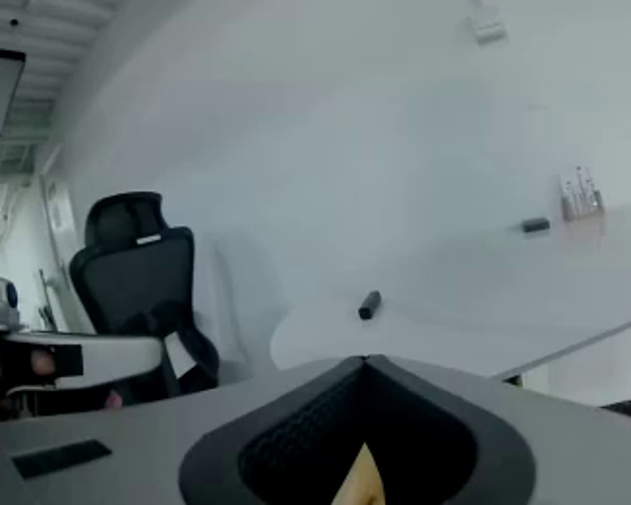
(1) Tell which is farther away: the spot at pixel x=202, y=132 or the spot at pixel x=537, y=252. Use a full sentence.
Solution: In terms of distance to the camera, between the spot at pixel x=202, y=132 and the spot at pixel x=537, y=252 the larger belongs to the spot at pixel x=202, y=132.
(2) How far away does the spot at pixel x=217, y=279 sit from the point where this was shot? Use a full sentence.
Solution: The spot at pixel x=217, y=279 is at a depth of 1.321 m.
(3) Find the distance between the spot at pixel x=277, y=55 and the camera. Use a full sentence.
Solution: In camera coordinates, the spot at pixel x=277, y=55 has a depth of 0.896 m.
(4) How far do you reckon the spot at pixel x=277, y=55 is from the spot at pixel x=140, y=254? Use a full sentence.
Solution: Between the spot at pixel x=277, y=55 and the spot at pixel x=140, y=254, the distance is 0.836 m.
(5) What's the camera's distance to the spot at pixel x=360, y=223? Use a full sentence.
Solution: The spot at pixel x=360, y=223 is at a depth of 0.895 m.
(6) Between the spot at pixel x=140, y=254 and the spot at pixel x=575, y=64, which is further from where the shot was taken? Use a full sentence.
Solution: Of the spot at pixel x=575, y=64 and the spot at pixel x=140, y=254, the one with the larger depth is the spot at pixel x=140, y=254.
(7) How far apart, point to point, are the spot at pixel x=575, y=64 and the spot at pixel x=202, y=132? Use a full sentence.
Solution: As the crow flies, the spot at pixel x=575, y=64 to the spot at pixel x=202, y=132 is 1.340 m.
